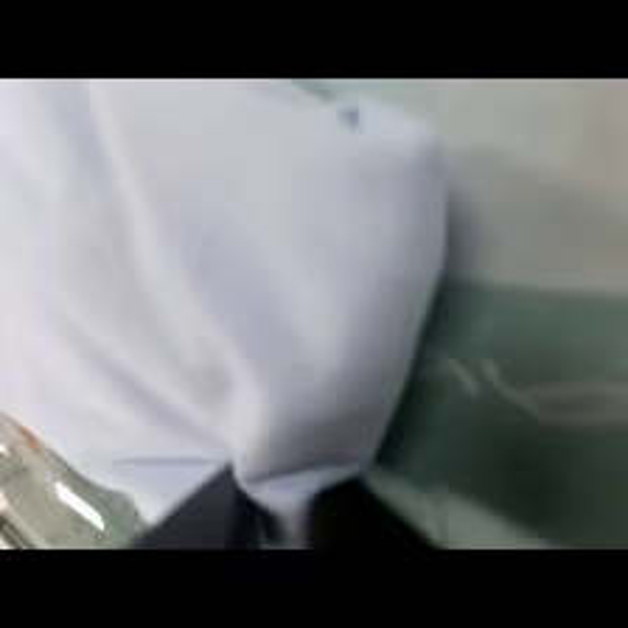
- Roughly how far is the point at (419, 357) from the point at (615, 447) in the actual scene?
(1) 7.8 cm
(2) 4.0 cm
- 2
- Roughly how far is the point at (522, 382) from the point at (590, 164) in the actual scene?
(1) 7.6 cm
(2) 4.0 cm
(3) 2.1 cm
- 2
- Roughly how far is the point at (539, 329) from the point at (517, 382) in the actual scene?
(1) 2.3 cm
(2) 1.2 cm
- 2
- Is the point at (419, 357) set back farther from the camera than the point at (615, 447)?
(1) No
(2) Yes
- 2
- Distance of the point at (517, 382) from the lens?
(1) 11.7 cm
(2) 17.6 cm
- 1
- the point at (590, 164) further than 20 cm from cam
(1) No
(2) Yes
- 1
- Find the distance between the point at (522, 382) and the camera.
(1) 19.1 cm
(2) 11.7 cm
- 2
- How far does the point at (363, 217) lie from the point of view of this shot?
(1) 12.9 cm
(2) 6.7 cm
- 1
